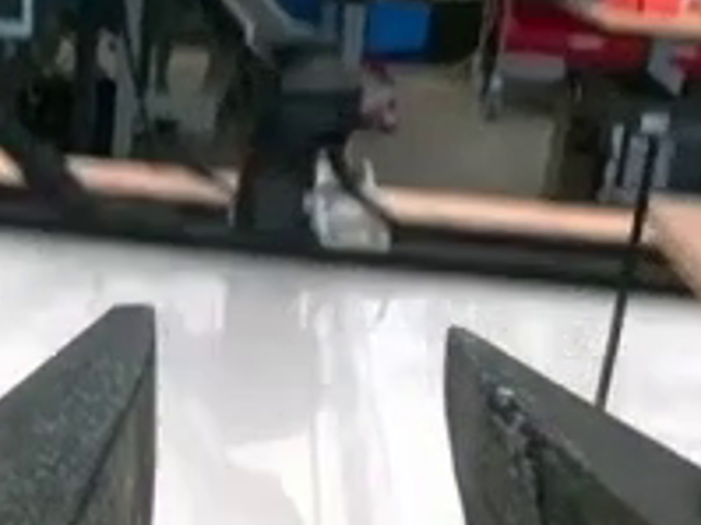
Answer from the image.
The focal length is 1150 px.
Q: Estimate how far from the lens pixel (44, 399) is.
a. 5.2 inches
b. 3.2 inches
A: b
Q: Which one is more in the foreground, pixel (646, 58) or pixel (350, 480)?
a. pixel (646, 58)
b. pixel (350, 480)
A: b
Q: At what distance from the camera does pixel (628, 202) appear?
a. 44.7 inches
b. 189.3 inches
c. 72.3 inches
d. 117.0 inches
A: d
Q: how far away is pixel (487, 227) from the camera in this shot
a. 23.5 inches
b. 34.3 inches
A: b
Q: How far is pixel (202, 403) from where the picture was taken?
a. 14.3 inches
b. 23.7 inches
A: b
